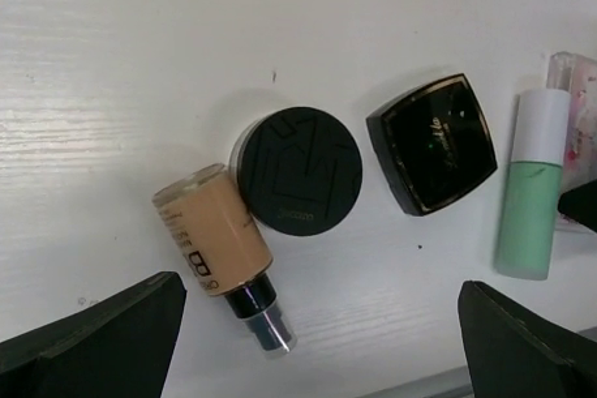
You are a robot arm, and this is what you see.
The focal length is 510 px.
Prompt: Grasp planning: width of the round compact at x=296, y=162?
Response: Approx. 6.1 centimetres

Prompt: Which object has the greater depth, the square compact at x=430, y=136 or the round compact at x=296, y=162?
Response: The square compact

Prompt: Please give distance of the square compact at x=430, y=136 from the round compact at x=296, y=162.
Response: Approx. 8.4 centimetres

